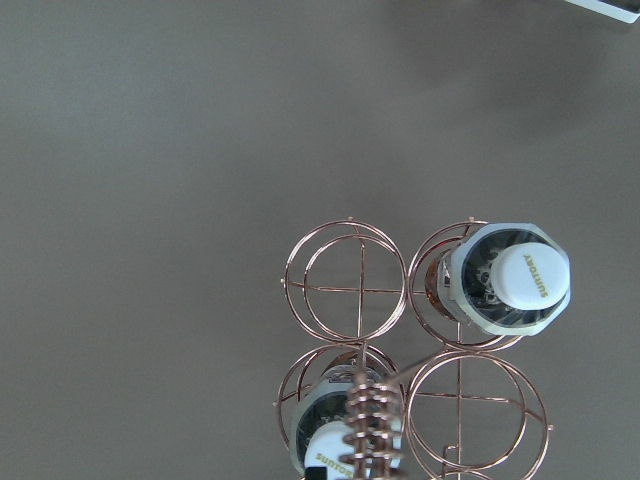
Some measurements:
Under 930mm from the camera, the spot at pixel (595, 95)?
Yes.
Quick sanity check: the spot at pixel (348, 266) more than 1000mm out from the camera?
No.
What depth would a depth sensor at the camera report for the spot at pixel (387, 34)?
494mm.
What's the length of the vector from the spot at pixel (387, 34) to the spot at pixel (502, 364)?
360mm.
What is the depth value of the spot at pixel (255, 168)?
508mm.
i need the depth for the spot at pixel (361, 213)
490mm.
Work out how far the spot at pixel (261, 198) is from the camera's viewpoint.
506mm.
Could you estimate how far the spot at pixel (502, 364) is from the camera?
460mm.
